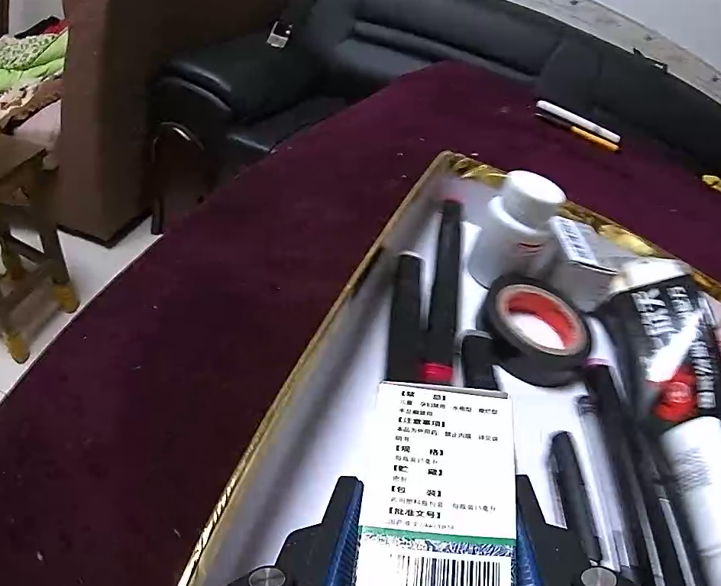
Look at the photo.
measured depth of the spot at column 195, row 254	213mm
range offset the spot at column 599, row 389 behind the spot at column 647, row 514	49mm
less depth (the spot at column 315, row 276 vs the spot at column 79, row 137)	the spot at column 315, row 276
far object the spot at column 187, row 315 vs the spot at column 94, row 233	the spot at column 94, row 233
